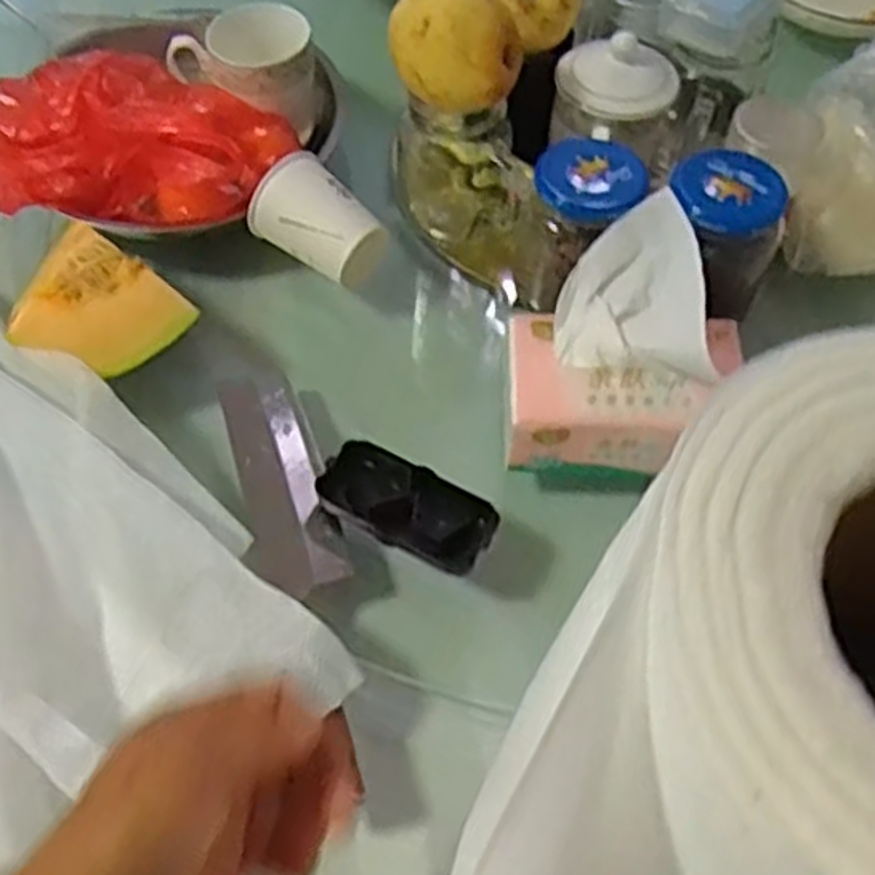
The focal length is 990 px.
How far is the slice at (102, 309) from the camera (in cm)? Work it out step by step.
Endpoints: (45, 256), (176, 341)
Actual size ≈ 10.6 cm
Apparent size = √((176 − 45)² + (341 − 256)²) = 156 px
Depth = focal length × actual size / apparent size = 990 × 10.6 / 156 = 67.3 cm
